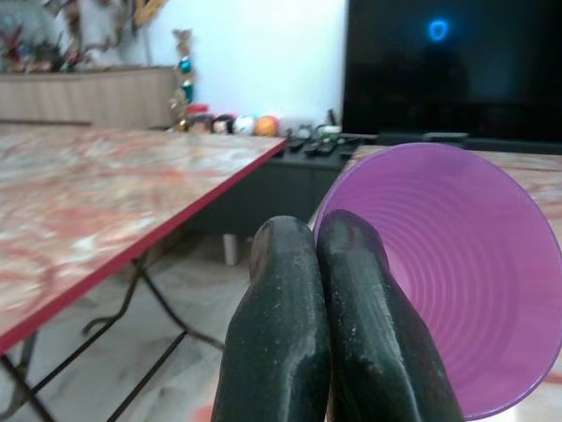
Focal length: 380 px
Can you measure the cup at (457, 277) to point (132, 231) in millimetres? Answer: 493mm
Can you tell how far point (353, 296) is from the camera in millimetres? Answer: 65mm
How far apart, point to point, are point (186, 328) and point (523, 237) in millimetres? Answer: 1254mm
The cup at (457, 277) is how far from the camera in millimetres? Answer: 134mm
